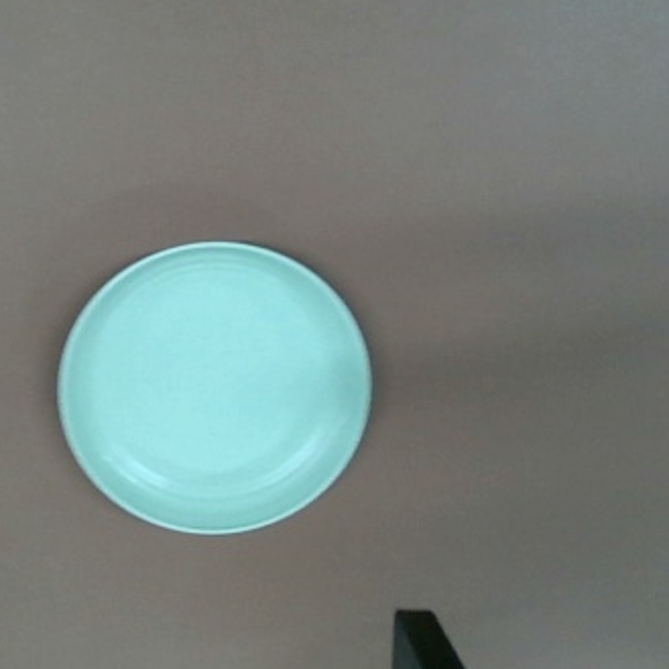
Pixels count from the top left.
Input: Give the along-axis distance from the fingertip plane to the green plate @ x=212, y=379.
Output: 14.3 in in the pointing direction.
